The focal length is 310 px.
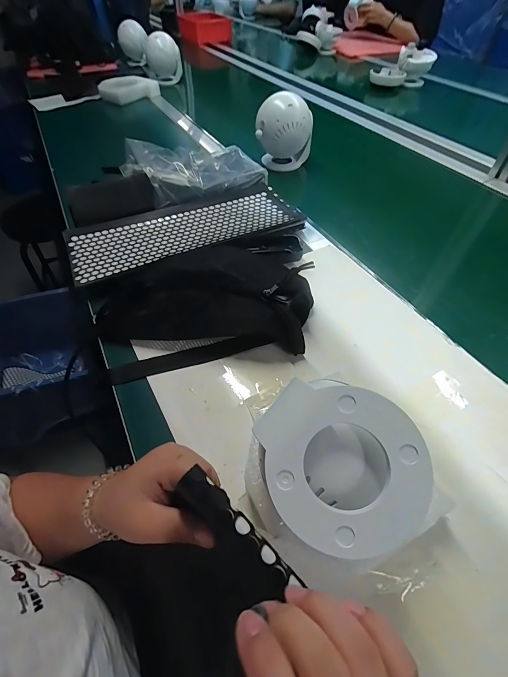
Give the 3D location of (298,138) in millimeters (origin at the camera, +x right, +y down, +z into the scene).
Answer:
(91, -404, 630)

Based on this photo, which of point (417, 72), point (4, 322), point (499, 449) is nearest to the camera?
point (499, 449)

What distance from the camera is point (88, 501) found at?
0.25 m

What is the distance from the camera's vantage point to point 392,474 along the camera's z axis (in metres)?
0.18

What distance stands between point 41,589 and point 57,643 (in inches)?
1.45

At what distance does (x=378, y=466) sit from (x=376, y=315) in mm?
267

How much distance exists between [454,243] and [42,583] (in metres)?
0.89

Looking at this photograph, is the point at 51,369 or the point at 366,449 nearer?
the point at 366,449

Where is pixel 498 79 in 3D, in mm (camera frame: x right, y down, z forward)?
(1238, -1313, 1581)

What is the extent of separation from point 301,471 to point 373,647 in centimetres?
7.8

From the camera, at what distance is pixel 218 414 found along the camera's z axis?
0.34m

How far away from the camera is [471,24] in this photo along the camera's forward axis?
1581 millimetres

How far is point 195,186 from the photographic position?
22.46 inches

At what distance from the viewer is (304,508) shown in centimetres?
17.9

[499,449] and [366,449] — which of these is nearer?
[366,449]

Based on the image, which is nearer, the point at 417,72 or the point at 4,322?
the point at 417,72

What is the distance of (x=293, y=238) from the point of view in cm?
49.4

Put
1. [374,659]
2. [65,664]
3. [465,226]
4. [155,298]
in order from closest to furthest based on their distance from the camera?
[374,659] → [65,664] → [155,298] → [465,226]

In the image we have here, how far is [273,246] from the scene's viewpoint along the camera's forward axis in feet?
1.66

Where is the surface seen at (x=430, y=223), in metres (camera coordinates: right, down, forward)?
(0.407, -0.265, 0.717)

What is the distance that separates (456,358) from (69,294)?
1181 millimetres

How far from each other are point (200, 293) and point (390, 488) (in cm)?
29.5

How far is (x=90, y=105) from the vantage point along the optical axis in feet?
3.57
